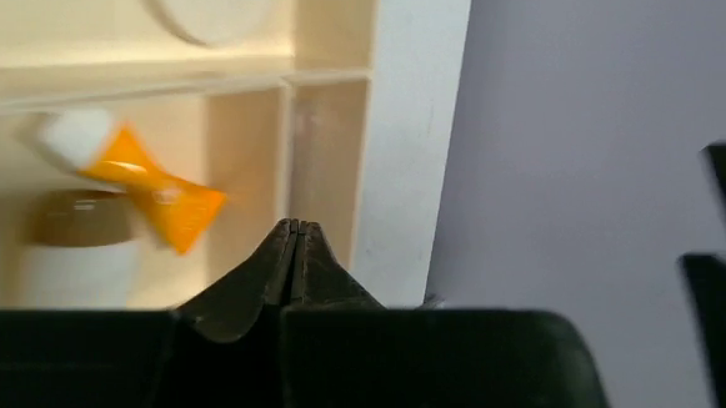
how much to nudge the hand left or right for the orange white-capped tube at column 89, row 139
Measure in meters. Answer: 0.102 meters left
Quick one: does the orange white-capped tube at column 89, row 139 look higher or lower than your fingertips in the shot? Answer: higher
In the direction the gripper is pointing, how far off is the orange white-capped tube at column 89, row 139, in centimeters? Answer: 7.5 centimeters
